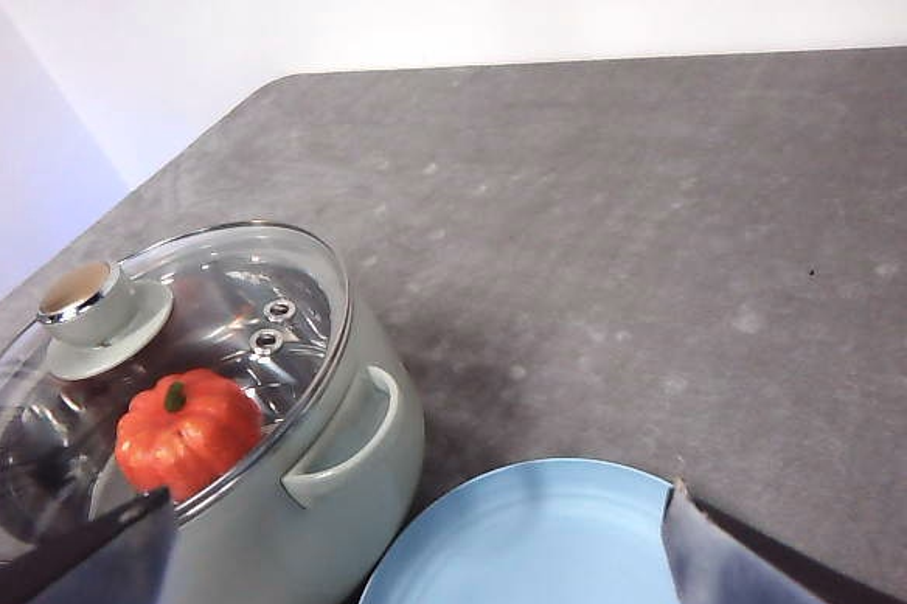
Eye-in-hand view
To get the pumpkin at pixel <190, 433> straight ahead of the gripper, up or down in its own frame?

Shift down.

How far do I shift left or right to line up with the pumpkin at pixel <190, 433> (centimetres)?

12.7 cm to the left, more or less.

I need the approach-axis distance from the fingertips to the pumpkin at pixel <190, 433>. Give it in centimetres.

Approximately 23.3 cm.

